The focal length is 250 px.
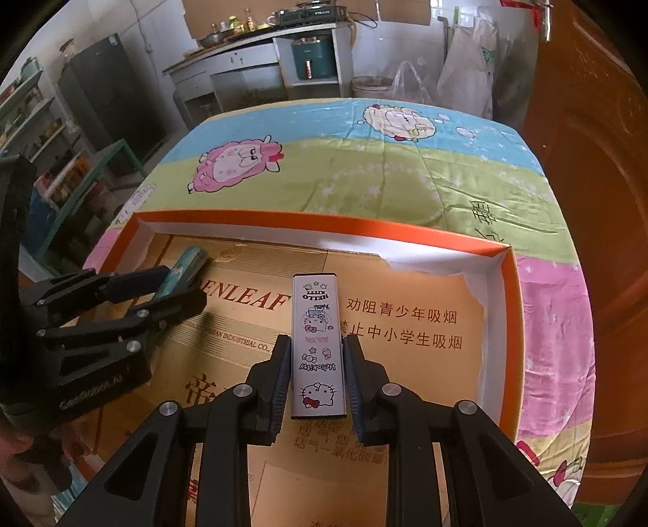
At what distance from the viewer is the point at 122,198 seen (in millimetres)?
1366

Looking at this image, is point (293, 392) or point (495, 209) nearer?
point (293, 392)

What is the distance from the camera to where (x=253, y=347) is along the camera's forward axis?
136 mm

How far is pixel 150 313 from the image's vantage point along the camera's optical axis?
10.9cm

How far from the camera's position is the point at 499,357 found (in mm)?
100

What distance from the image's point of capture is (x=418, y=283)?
0.464 feet

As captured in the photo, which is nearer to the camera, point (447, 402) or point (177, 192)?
point (447, 402)

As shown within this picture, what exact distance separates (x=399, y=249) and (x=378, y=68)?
5.842 feet

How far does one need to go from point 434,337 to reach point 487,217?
0.380 ft

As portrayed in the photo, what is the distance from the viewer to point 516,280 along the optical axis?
0.330 ft

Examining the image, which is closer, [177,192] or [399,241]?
[399,241]

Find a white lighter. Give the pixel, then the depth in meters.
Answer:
(319, 345), 0.121 meters

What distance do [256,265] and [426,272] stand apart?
0.110 meters

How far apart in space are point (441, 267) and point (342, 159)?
0.465ft

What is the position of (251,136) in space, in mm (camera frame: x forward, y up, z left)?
(278, 183, 88)

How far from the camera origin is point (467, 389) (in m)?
0.106

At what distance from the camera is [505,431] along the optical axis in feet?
0.240

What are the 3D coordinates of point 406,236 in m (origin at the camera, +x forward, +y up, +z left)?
(0.132, 0.023, -0.048)
